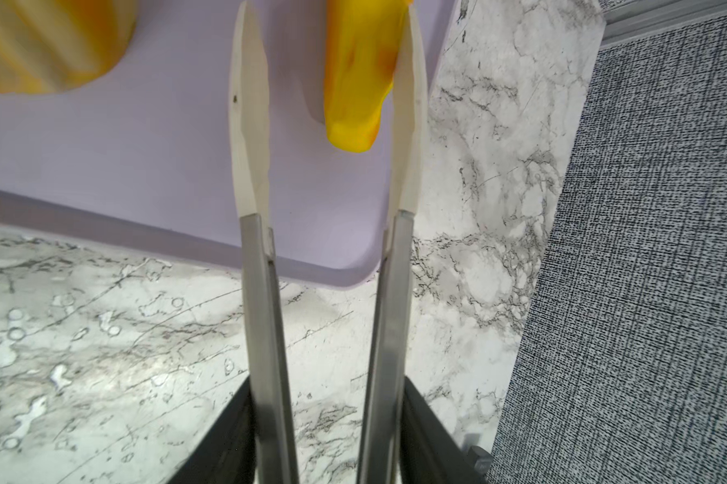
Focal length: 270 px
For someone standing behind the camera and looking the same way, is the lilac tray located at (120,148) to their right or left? left
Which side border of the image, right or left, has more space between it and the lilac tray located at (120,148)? right
